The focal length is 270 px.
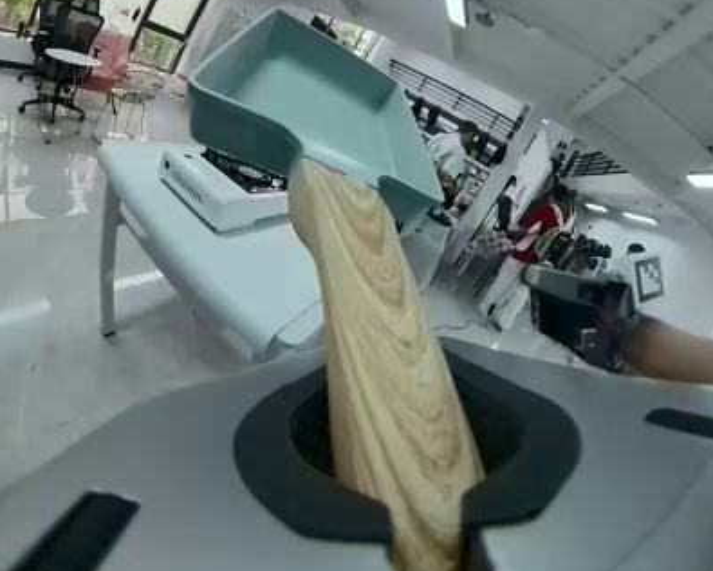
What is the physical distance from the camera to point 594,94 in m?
1.863

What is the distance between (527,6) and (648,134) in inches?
92.02

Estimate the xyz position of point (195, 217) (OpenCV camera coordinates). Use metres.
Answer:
(-0.380, -0.140, 0.593)

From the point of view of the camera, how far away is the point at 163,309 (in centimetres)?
125.7

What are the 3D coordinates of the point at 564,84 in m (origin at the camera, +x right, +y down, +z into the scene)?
(2.617, -2.427, 2.188)

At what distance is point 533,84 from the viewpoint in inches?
104.17

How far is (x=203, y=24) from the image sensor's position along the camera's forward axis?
299.7cm

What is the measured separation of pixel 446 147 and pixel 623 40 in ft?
6.383

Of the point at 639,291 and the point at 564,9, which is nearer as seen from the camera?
the point at 639,291

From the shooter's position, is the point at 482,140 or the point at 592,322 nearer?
the point at 592,322

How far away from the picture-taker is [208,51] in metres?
3.237

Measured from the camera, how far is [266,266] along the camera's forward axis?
1.957ft

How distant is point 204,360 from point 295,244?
0.833 meters

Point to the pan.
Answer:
(296,91)

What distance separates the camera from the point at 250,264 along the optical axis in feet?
1.893

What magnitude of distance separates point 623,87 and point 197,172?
3417 millimetres

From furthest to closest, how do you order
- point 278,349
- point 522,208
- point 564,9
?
point 522,208 > point 564,9 > point 278,349

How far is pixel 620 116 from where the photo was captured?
1990mm
